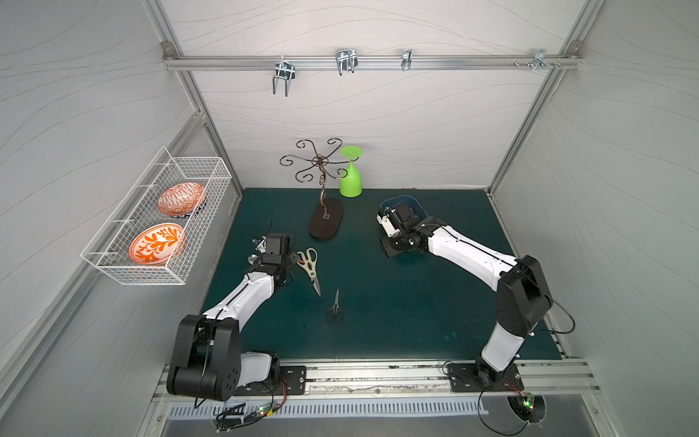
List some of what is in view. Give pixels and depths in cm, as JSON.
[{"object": "copper cup holder stand", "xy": [325, 222], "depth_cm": 110.8}, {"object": "orange patterned bowl", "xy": [178, 200], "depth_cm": 73.6}, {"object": "green plastic goblet", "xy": [351, 180], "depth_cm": 94.5}, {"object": "aluminium base rail", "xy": [326, 379], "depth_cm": 76.4}, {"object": "orange patterned plate", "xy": [165, 241], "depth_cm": 65.3}, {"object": "small black scissors", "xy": [334, 313], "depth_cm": 87.2}]
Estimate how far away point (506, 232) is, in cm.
113.4
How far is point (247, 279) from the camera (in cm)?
59.3
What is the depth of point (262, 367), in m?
0.62
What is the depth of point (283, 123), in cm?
101.9
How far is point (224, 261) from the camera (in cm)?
100.6
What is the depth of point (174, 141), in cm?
82.0
